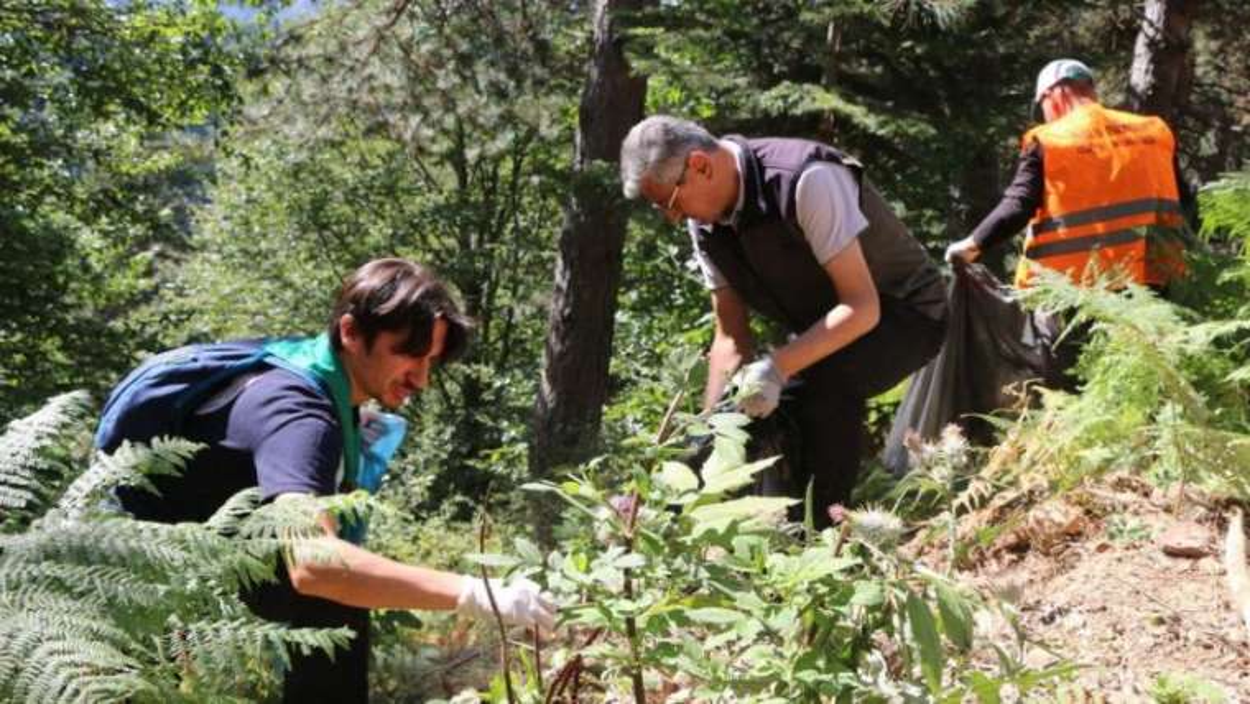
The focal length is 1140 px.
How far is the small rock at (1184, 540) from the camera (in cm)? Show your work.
Opposite edges: (1157, 540), (1211, 539)
True span ≈ 16.7 cm
Span in pixels = sqrt((1211 - 1157)^2 + (540 - 539)^2) = 54 px
Depth = focal length * true span / span in pixels = 1140 * 16.7 / 54 = 352.6 cm
